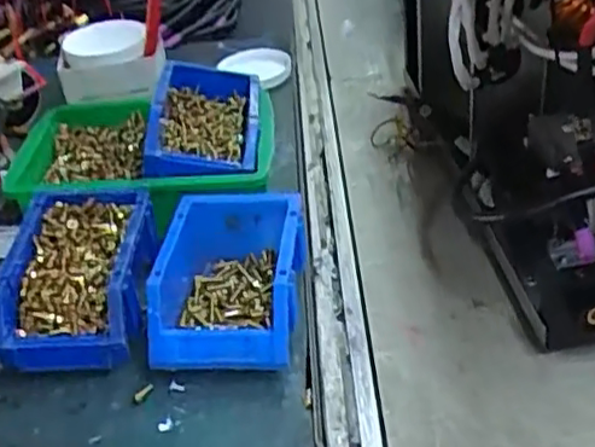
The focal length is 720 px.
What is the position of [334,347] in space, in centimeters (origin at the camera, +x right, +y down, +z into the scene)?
(3.2, 10.4, 60.9)

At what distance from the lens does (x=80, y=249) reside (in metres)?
0.61

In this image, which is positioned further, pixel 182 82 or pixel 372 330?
pixel 182 82

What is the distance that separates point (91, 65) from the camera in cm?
78.4

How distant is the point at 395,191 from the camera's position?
0.82 meters

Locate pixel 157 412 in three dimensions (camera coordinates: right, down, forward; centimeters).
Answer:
(-10.5, 14.1, 54.8)

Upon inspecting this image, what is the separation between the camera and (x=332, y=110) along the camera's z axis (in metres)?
1.03

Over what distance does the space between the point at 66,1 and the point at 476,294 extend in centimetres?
75.3

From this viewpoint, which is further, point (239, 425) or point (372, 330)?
point (372, 330)

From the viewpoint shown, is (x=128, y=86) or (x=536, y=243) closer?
(x=536, y=243)

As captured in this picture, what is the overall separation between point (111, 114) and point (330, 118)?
1.115 ft

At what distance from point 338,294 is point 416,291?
7.3 cm

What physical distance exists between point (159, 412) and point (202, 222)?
17.2 centimetres

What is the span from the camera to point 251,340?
55.2 centimetres

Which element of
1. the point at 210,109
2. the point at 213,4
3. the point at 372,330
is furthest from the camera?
the point at 213,4

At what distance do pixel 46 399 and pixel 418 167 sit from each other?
0.47m

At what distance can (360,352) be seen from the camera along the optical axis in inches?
23.71

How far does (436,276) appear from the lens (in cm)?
68.8

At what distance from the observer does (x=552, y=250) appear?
666 mm

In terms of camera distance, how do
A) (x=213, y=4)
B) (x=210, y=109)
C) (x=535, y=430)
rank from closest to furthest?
1. (x=535, y=430)
2. (x=210, y=109)
3. (x=213, y=4)

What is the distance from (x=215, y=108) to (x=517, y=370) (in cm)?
40.5

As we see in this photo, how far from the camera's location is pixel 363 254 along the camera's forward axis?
2.324 feet

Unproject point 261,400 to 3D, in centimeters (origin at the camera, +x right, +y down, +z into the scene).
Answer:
(-2.7, 13.4, 55.0)
